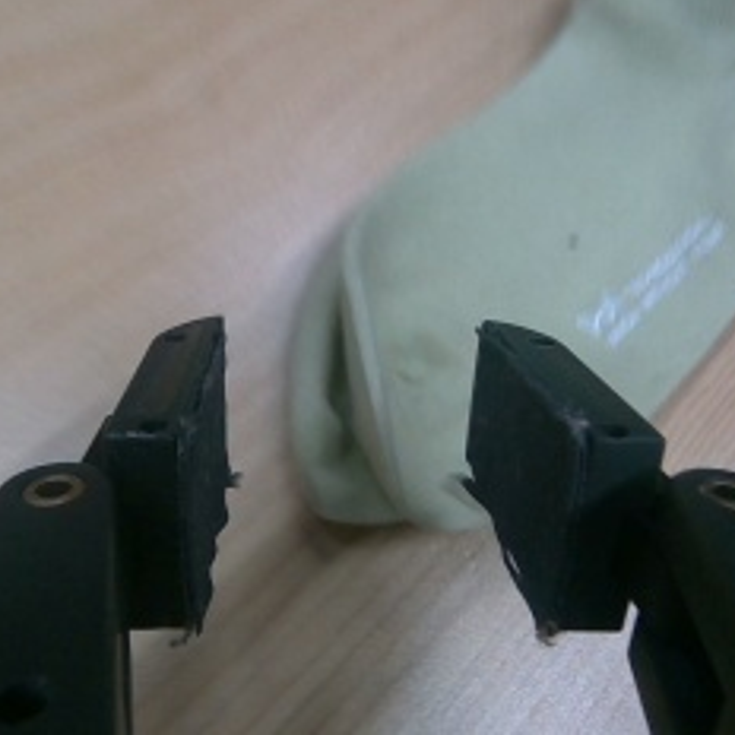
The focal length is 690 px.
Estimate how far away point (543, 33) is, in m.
0.203
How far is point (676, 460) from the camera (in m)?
0.149
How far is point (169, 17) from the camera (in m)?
0.197
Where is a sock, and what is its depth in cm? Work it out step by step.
Position in the image: (597, 178)
Endpoints: (462, 128), (682, 378)
Size in the image = √((682 − 462)² + (378 − 128)²) = 333 px
Physical size ≈ 8.1 cm
Distance from the camera = focal length × physical size ÷ size in the image = 690 × 8.1 ÷ 333 = 16.8 cm
